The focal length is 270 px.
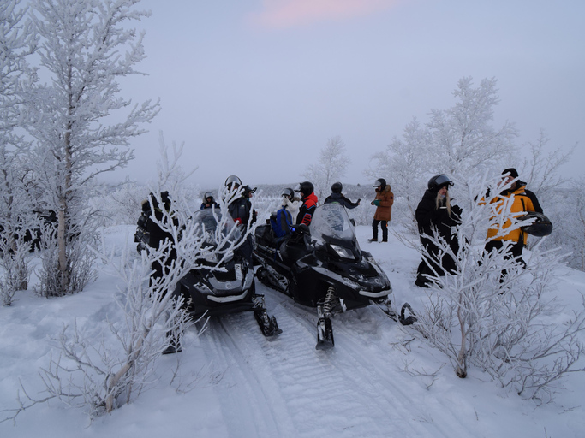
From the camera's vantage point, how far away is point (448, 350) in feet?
9.50

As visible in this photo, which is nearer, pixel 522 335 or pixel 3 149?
pixel 522 335

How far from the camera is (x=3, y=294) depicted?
340 cm

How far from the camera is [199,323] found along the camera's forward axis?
4.02 metres

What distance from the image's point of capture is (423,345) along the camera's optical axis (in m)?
3.38

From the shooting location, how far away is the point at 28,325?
9.78 feet

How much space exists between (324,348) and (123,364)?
215cm

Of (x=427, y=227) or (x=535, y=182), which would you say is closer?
(x=427, y=227)

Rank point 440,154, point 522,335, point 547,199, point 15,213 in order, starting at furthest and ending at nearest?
point 547,199 > point 440,154 > point 15,213 > point 522,335

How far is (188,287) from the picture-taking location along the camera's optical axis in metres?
3.50

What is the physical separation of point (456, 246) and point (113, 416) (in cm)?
538

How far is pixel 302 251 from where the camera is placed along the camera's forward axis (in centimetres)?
431

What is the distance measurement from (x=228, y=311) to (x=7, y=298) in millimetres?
2935

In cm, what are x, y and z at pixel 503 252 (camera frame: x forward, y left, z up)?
(241, -181, -29)

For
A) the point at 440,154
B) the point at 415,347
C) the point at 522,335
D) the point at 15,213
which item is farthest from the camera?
the point at 440,154

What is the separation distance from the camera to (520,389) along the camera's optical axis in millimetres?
2595

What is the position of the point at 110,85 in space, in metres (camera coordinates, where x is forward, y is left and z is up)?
(3.84, 2.65, 1.95)

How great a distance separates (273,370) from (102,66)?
4790mm

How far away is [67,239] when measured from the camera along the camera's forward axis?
4.44 m

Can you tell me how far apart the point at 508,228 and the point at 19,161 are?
6462 mm

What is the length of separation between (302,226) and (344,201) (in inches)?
138

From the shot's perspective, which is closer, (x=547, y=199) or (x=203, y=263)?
(x=203, y=263)

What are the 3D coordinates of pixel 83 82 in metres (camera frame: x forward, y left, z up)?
(3.81, 3.05, 1.99)
